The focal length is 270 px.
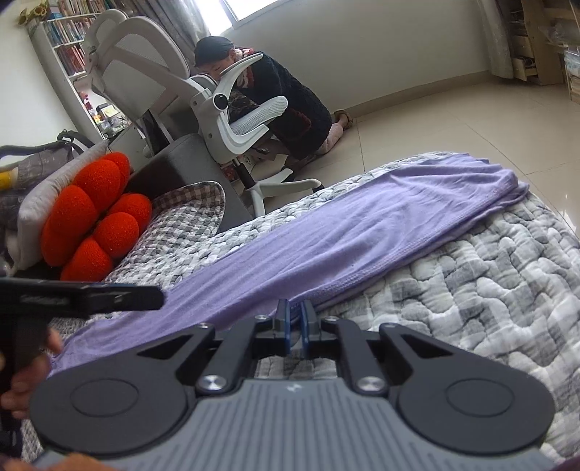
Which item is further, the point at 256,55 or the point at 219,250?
the point at 256,55

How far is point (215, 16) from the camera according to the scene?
1.473 metres

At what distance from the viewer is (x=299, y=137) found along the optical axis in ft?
4.400

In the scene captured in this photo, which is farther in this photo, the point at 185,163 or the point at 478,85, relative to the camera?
the point at 478,85

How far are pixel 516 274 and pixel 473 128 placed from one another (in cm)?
130.0

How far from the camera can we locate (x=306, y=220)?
0.248m

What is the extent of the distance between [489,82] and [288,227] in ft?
7.298

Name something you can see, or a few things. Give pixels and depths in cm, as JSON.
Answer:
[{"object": "grey quilt", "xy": [489, 283], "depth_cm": 11.9}, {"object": "purple garment", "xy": [381, 232], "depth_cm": 18.3}]

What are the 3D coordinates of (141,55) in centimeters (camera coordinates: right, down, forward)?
(-47.0, -58.0, 59.8)

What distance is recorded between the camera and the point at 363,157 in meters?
1.279

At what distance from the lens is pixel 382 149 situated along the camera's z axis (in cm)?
124.9

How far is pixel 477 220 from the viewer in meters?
0.151

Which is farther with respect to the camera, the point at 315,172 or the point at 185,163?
the point at 315,172

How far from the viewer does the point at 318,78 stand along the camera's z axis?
172.6 centimetres

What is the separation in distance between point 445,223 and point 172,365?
17.3 cm

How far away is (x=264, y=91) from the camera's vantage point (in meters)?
1.016

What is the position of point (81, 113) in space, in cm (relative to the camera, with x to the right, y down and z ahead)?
(-113.8, -68.8, 100.0)

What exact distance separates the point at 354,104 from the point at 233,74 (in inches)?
52.95
